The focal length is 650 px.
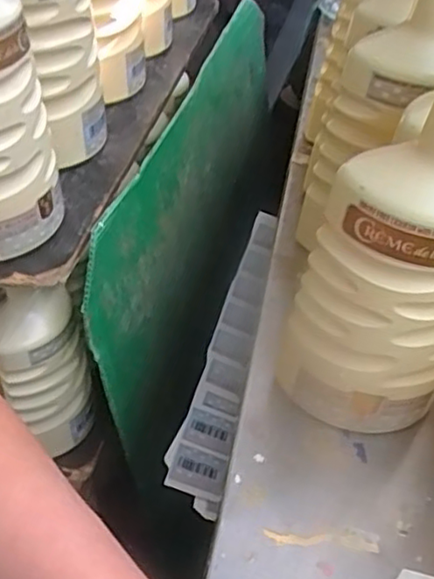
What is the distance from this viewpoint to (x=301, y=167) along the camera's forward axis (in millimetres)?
626

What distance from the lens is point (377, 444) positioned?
42.2cm

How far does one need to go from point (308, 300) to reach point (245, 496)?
12.3cm

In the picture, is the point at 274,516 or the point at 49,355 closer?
the point at 274,516

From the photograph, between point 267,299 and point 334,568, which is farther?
point 267,299

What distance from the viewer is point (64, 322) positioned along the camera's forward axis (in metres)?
0.591

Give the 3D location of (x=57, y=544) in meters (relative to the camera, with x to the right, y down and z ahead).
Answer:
(-0.067, 0.108, 0.270)

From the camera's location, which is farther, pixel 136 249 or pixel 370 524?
pixel 136 249

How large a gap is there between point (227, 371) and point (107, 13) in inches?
13.74

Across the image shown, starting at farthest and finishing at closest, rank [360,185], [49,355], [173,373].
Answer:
[173,373] > [49,355] > [360,185]

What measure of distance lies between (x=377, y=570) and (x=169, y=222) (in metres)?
0.403

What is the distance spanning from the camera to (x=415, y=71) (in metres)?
0.410

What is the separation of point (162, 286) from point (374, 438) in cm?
30.3

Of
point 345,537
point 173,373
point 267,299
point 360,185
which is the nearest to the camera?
point 360,185

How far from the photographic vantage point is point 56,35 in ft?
1.673

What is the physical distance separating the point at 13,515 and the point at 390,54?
354 millimetres

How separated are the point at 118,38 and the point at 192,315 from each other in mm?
288

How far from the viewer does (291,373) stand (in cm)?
42.4

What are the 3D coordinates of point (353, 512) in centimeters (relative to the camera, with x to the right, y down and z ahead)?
(8.1, 13.3, 38.1)

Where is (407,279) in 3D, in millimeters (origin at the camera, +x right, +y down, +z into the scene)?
(98, -5, 337)

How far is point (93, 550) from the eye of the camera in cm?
27.2

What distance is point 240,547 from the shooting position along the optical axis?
1.192 ft

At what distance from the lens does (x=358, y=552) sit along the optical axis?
14.35 inches
